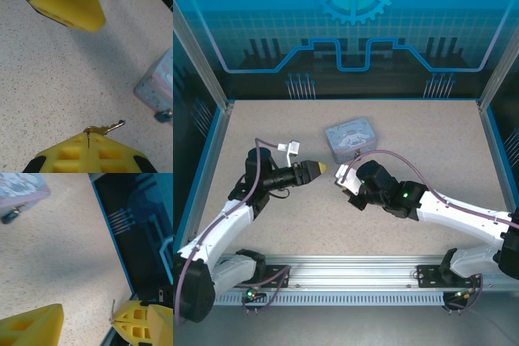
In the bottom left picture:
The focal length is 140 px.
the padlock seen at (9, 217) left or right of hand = Left
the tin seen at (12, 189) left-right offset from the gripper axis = Left: 6.1 inches
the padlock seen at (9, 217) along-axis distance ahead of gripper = 8.1 inches
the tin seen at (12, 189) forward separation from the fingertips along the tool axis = 7.5 inches
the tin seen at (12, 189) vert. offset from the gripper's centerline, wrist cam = Up: 2.8 inches
